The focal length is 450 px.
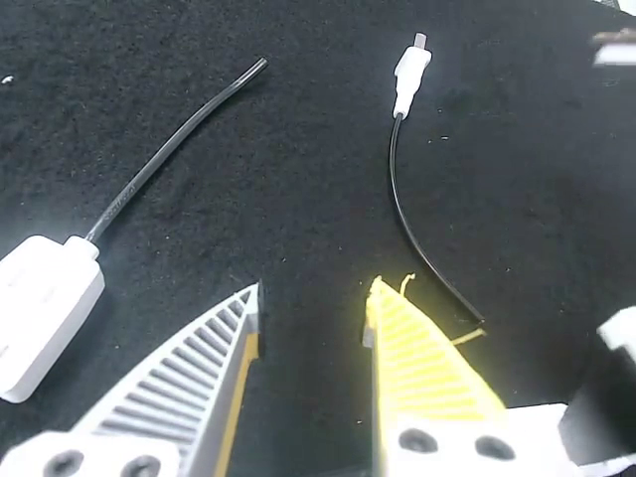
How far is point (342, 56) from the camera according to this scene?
0.276 m

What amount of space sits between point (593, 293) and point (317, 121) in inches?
6.63

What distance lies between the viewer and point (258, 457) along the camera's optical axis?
15.9 cm

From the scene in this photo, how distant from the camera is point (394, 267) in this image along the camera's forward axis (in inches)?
8.34

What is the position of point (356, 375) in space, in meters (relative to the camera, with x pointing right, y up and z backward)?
(0.020, -0.058, -0.182)

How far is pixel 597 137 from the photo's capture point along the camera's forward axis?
0.985 ft

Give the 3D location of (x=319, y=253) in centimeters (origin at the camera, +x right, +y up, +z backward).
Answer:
(0.6, -1.0, -20.7)

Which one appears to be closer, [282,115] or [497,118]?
[282,115]

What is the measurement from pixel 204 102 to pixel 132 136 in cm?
3.9

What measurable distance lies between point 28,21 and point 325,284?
0.181m

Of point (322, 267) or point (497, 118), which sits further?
point (497, 118)

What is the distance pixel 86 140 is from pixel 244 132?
7.0 cm

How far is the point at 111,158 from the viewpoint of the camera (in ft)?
0.614

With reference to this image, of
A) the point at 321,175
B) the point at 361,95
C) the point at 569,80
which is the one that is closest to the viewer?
the point at 321,175

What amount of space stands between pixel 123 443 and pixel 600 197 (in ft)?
0.952

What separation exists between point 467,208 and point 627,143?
0.152m

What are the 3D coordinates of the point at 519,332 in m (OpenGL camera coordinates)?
(0.098, -0.046, -0.209)

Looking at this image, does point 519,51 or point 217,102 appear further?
point 519,51

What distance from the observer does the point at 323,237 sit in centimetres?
21.2

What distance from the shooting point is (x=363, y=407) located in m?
0.176

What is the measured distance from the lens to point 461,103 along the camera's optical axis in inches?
11.24

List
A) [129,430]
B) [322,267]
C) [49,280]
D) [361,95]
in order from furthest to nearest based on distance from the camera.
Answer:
[361,95] > [322,267] > [49,280] > [129,430]

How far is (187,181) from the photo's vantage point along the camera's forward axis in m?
0.195
